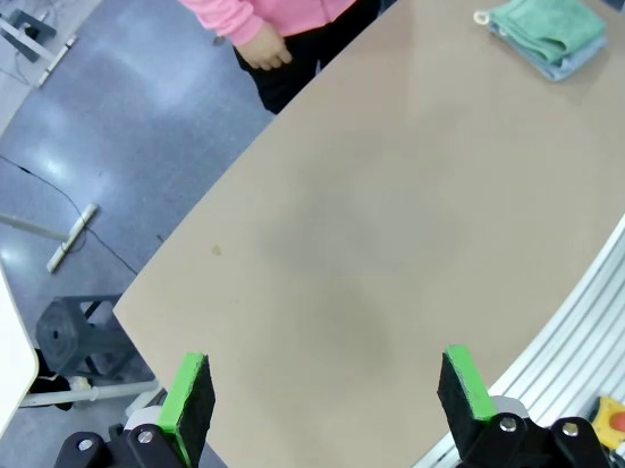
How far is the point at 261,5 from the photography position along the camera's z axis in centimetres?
70.5

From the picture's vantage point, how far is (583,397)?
0.61 meters

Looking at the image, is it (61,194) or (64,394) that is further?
(61,194)

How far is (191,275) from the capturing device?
74.3 centimetres

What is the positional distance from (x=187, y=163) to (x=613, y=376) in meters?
1.87

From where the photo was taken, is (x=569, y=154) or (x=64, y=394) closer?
(x=569, y=154)

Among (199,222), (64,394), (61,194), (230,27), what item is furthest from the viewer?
(61,194)

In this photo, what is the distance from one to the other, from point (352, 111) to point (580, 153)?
41.3 cm

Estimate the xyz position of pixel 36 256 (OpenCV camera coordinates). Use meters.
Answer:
(-1.705, 0.125, 2.145)

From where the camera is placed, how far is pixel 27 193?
2313mm

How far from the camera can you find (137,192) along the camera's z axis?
1.98m

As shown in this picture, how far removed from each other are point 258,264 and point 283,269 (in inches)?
1.88

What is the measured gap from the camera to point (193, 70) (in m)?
2.07

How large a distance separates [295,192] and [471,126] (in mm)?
327

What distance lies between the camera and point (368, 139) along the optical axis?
0.70 metres

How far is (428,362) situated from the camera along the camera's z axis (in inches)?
23.19

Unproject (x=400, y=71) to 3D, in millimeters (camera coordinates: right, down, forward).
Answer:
(163, -304, 716)
